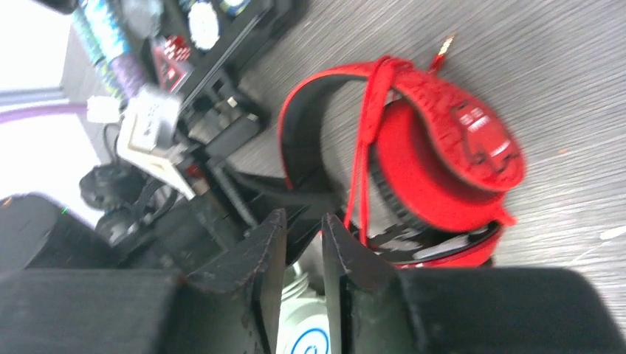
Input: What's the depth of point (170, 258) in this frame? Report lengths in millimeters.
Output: 223 mm
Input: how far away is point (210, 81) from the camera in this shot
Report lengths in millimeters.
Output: 294 mm
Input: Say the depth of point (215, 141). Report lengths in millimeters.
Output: 368 mm
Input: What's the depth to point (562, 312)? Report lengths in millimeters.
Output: 32 mm
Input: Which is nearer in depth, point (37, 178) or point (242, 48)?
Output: point (242, 48)
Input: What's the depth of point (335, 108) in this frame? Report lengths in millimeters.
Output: 278 mm
